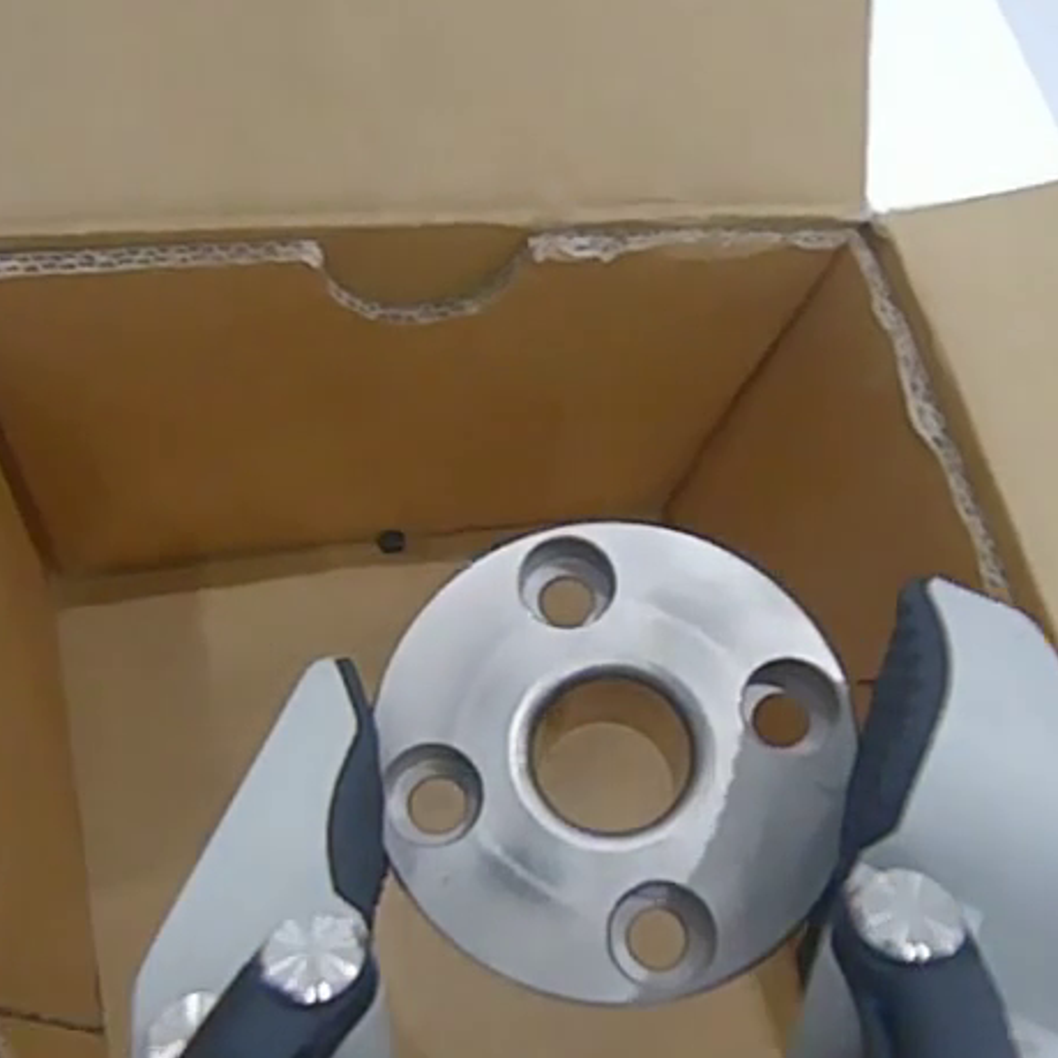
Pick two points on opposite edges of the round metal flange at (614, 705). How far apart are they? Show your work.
Actual span: about 5.3 cm
Endpoints: (614, 524), (614, 1003)
Apparent span = 1003 - 524 = 479 px
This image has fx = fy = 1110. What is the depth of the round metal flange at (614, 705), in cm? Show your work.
Depth = focal length * actual span / apparent span = 1110 * 5.3 / 479 = 12.3 cm
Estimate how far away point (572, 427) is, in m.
0.35
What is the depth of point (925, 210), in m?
0.28
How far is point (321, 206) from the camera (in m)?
0.24
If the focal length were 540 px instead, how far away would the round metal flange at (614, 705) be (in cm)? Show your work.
Depth = focal length * actual span / apparent span = 540 * 5.3 / 479 = 6.0 cm
